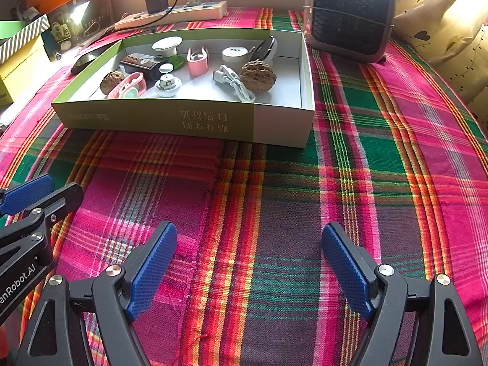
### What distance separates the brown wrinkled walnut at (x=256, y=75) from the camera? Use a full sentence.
The brown wrinkled walnut at (x=256, y=75) has a depth from the camera of 17.6 cm.

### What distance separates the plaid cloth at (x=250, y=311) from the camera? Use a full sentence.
The plaid cloth at (x=250, y=311) has a depth from the camera of 9.4 cm.

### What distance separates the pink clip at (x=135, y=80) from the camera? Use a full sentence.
The pink clip at (x=135, y=80) has a depth from the camera of 18.7 cm.

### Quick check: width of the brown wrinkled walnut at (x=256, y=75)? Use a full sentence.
Side to side, the width of the brown wrinkled walnut at (x=256, y=75) is about 3.1 cm.

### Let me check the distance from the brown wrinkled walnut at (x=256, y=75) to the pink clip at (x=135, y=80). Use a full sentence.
A string stretched from the brown wrinkled walnut at (x=256, y=75) to the pink clip at (x=135, y=80) would measure 11.7 cm.

